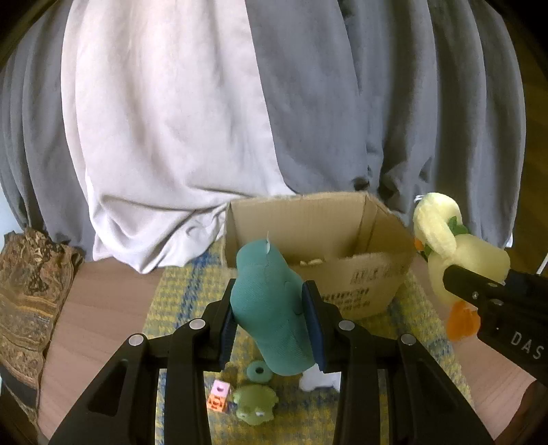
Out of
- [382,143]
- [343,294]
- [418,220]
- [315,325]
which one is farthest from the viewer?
[382,143]

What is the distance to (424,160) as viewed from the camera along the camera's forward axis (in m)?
0.300

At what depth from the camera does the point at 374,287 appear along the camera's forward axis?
23.8 centimetres

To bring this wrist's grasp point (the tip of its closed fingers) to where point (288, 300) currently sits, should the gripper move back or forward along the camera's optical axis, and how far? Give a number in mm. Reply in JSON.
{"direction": "back", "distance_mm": 28}

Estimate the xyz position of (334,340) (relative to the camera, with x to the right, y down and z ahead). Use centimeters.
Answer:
(2.4, 4.1, 7.0)

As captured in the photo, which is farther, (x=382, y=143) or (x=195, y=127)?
(x=382, y=143)

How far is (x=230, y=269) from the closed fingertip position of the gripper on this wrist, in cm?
7.7

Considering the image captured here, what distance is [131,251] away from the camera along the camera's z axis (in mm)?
351

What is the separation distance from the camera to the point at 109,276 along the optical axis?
39.5 cm

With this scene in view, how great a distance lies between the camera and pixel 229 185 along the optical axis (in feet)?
1.343

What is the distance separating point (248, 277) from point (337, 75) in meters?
0.341

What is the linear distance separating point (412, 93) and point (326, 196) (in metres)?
0.253

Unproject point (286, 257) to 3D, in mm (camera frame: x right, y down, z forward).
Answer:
(28, 47, 383)

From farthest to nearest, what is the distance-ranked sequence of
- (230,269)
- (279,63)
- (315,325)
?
(279,63) → (230,269) → (315,325)

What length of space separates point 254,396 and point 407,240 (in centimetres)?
27.1

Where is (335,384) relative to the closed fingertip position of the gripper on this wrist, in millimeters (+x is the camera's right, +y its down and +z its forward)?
(75, 144, 61)

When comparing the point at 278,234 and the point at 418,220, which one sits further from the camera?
the point at 278,234

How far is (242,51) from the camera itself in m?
0.287

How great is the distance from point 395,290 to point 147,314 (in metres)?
0.410

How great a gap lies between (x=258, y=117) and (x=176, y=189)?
22.0cm

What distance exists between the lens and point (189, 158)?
357mm

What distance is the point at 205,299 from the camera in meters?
0.349

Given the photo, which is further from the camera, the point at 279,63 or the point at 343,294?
the point at 279,63

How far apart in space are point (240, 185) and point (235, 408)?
0.386 metres

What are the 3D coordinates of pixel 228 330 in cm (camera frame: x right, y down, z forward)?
(-1.8, 4.0, 7.9)

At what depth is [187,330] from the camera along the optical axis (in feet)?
0.229

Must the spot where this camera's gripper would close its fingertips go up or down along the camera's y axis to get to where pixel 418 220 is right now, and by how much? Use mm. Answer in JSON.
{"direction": "up", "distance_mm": 43}
